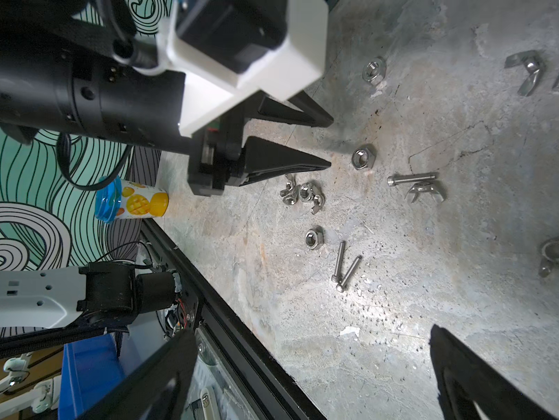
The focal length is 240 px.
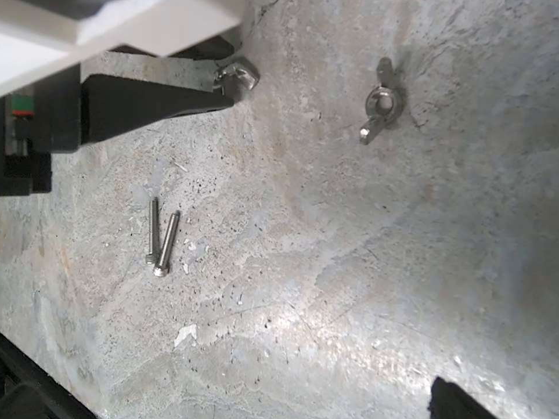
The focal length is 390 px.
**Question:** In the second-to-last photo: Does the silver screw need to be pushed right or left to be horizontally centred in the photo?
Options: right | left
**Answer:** left

